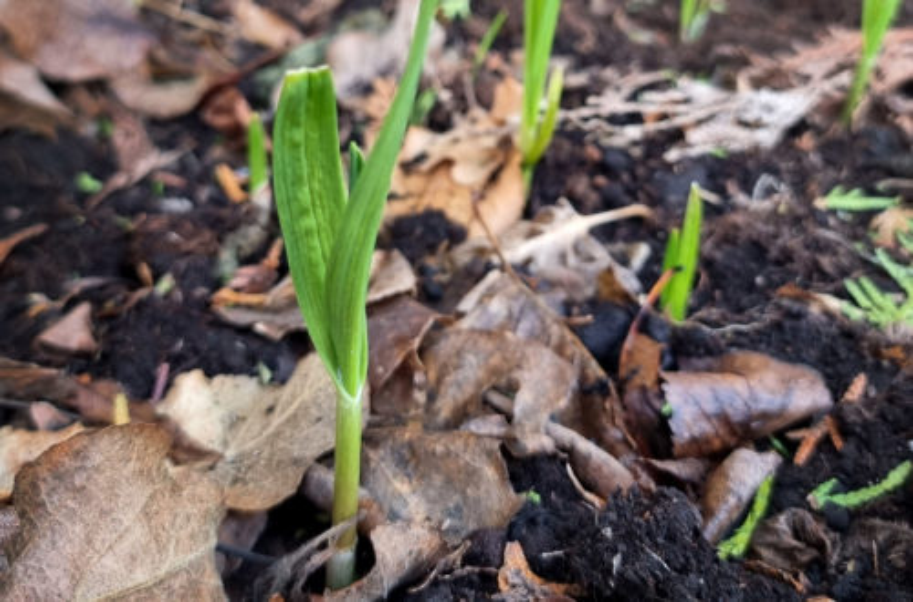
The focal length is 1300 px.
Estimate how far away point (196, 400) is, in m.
0.31
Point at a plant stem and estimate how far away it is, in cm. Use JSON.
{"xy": [346, 486], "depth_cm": 27.4}
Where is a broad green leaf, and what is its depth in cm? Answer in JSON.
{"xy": [311, 196], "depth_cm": 24.9}
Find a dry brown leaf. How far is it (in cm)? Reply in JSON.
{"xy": [561, 249], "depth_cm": 37.5}
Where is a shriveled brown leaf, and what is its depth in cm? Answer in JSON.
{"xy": [561, 342], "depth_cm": 33.8}
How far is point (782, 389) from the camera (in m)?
0.32
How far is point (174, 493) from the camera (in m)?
0.27
